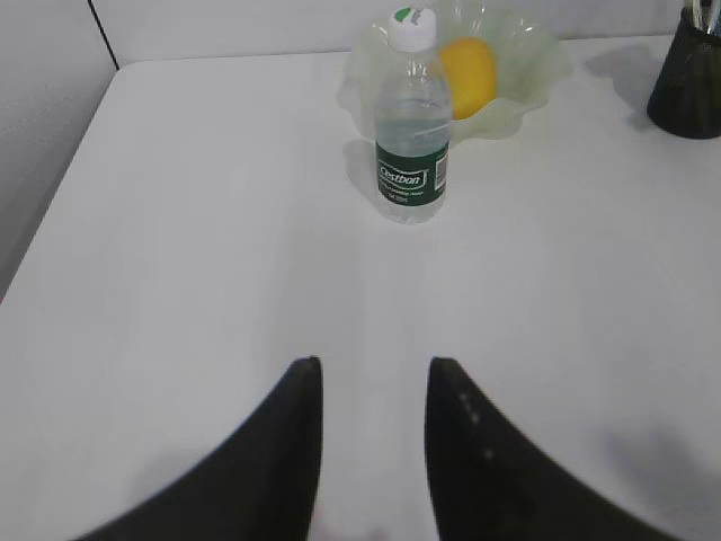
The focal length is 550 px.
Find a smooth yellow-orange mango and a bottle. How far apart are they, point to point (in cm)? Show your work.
Smooth yellow-orange mango: pixel (466, 59), depth ≈ 53.3 cm
Bottle: pixel (414, 104), depth ≈ 39.5 cm
Offset in the image plane ≈ 10.2 cm
Depth offset = 53.3 − 39.5 = 13.8 cm
Straight-line distance = √(offset in the image plane² + depth offset²) = √(10.2² + 13.8²) = 17.2 cm
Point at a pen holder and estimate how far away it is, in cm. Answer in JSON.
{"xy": [684, 104], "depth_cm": 51.2}
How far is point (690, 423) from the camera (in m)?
0.352
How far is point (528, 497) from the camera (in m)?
0.069
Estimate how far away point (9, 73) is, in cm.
53.3
